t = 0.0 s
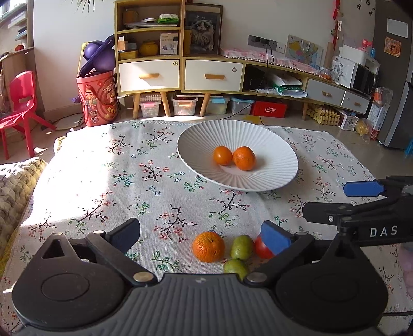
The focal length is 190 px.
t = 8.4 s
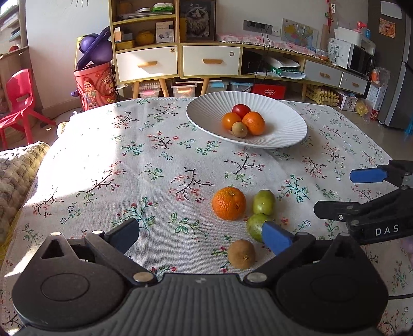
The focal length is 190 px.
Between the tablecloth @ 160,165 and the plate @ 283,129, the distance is two hundred fourteen millimetres.
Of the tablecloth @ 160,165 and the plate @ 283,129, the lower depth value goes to the tablecloth.
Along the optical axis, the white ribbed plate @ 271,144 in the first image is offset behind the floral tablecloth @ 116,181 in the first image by sixty-seven millimetres.
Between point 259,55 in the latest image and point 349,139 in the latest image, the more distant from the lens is point 259,55 in the latest image.
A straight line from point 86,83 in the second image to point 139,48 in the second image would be three hundred seventy-seven millimetres long.
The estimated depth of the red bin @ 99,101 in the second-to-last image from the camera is nine hundred ninety-four millimetres.
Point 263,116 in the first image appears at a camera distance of one thousand three hundred twenty-two millimetres.
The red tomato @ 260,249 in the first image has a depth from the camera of two hundred one millimetres.
